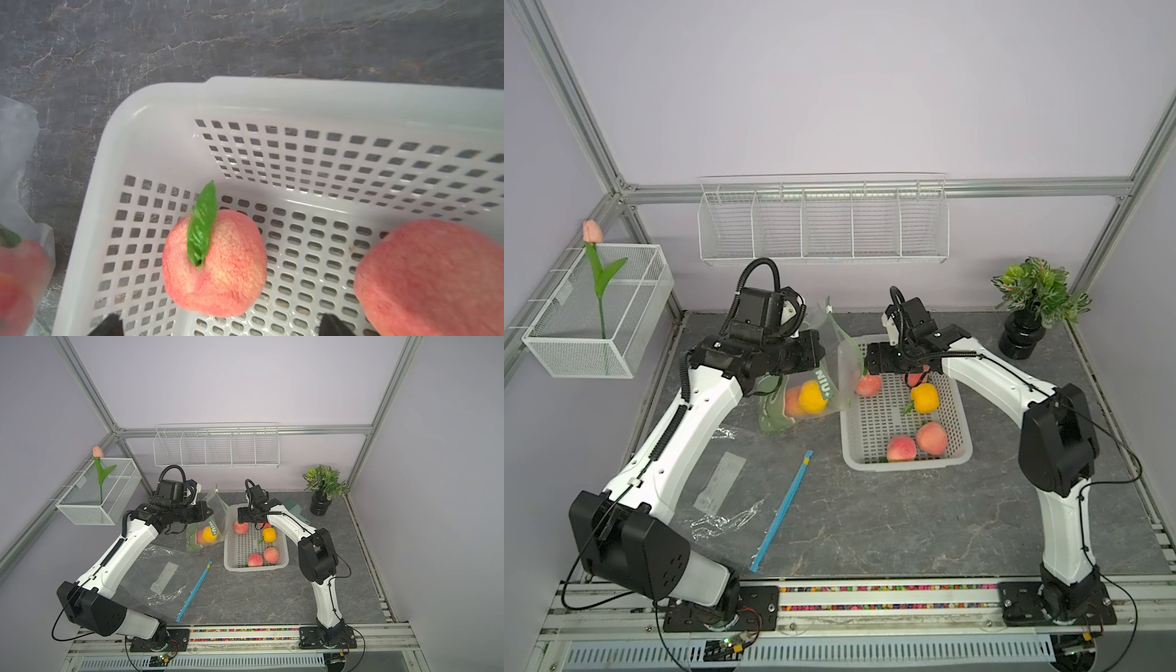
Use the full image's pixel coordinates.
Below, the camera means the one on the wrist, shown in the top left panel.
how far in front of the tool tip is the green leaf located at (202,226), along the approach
6.3 centimeters
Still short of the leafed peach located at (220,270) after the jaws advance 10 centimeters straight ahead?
No
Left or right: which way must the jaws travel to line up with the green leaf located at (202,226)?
Left
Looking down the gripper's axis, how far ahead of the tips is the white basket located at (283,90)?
5.6 centimeters
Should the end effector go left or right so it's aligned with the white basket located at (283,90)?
Right
